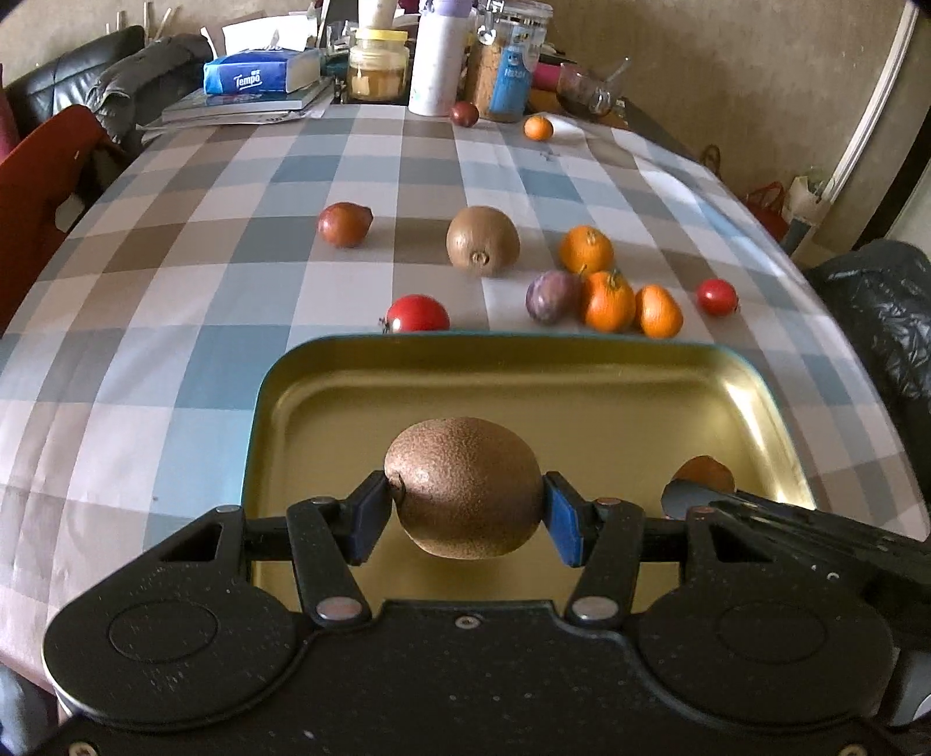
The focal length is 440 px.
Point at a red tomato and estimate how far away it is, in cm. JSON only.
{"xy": [415, 310], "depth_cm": 23.6}
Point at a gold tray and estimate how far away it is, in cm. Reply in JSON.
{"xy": [612, 413], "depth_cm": 24.8}
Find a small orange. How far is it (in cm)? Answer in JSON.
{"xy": [657, 310], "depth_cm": 27.6}
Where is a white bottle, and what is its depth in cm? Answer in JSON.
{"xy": [444, 22], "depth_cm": 39.8}
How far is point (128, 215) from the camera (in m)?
0.300
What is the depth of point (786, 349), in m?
0.334
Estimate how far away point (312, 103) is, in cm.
49.6
